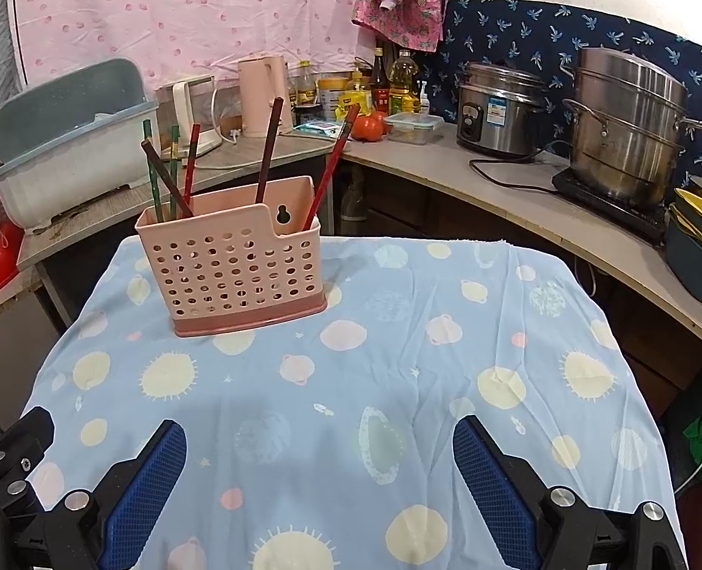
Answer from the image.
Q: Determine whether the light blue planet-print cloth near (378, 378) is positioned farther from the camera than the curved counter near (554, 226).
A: no
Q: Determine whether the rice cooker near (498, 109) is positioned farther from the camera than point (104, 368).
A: yes
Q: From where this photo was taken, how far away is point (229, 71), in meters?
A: 0.924 m
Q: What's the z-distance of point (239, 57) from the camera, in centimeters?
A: 91.9 cm
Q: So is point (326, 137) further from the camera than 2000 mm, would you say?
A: no
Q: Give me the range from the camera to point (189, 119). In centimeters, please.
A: 77.9 cm
